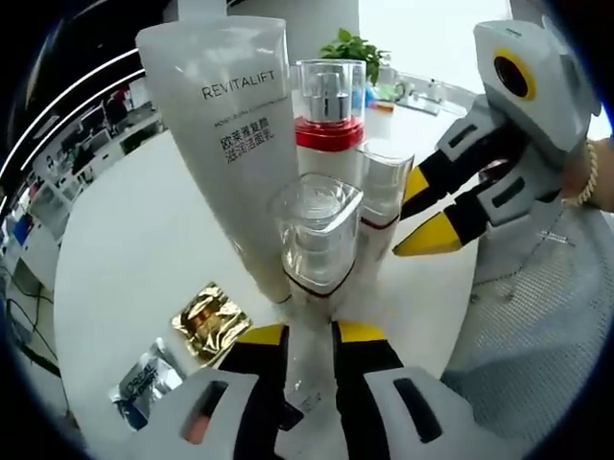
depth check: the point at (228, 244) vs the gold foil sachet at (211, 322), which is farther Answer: The point at (228, 244).
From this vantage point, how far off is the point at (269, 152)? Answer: Somewhere near 2.8 in.
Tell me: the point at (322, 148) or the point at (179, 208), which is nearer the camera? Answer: Pretty sure it's the point at (322, 148).
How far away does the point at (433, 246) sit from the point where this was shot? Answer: 4.1 in.
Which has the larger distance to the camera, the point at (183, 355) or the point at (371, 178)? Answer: The point at (183, 355) is further away.
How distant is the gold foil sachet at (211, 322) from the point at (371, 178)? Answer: About 6.6 in, straight-line.
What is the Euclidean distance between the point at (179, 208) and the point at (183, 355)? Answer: Straight line: 8.6 in.
